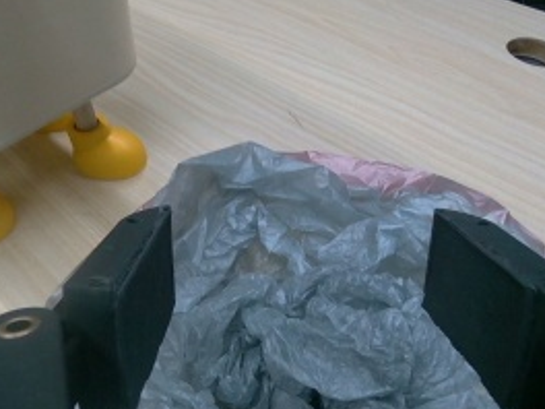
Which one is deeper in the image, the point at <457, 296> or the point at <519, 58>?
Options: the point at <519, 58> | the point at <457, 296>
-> the point at <519, 58>
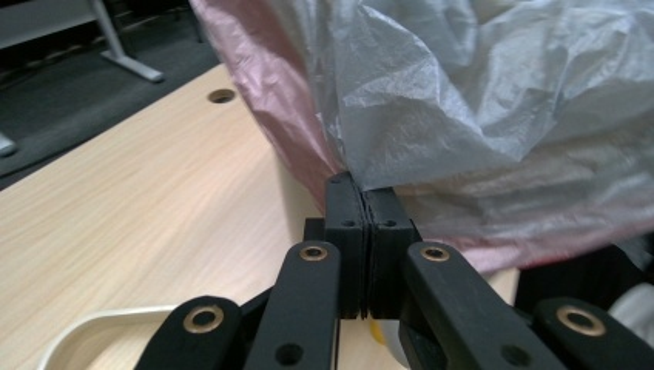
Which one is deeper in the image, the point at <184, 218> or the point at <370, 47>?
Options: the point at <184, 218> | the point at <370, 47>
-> the point at <184, 218>
